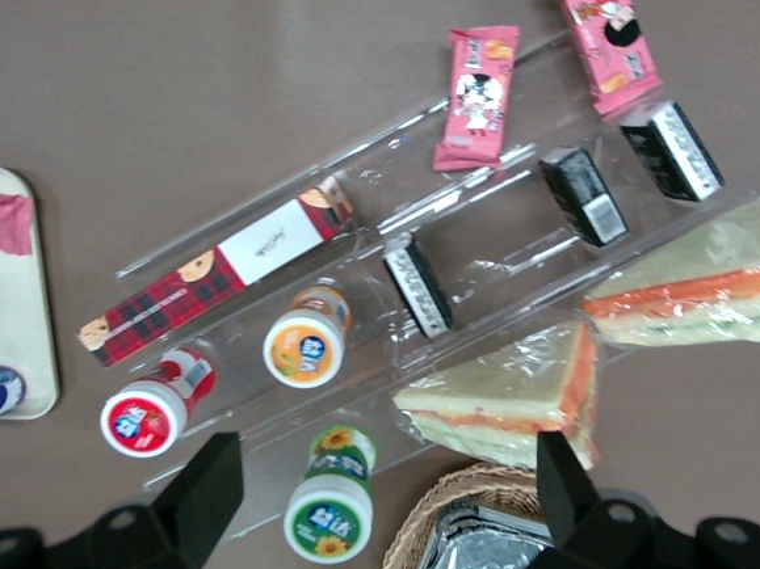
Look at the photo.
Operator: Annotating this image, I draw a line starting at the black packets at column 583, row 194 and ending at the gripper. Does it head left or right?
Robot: Left
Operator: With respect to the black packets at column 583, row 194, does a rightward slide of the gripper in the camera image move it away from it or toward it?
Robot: Toward it
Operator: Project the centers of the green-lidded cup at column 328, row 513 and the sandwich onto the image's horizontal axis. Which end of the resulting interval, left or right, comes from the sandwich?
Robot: Right
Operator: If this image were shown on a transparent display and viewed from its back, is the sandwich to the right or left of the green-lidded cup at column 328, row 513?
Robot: Left
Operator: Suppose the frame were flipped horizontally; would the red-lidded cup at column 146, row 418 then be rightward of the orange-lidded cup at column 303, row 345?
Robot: Yes
